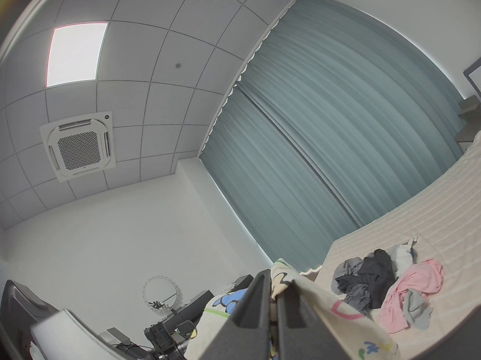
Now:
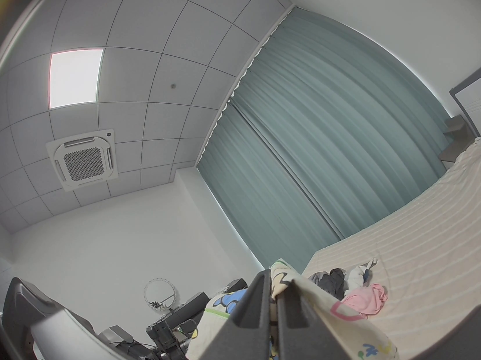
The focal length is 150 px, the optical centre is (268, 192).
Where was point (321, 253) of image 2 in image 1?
[341, 242]
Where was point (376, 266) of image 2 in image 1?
[418, 243]
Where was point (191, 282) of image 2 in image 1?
[195, 280]
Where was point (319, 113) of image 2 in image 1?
[335, 92]
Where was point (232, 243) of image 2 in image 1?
[238, 237]
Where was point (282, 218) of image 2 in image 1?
[294, 207]
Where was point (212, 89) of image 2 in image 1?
[219, 71]
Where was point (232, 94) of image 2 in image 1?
[239, 78]
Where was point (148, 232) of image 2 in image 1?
[148, 226]
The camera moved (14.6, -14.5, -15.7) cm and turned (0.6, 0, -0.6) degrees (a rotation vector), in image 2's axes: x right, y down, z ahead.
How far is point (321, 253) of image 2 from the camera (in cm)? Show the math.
Match in image 1: (341, 242)
Lens distortion: too large to triangulate
Estimated depth ≈ 148.6 cm
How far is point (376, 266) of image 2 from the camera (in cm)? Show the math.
Match in image 1: (418, 243)
Lens distortion: too large to triangulate
Estimated depth ≈ 70.0 cm
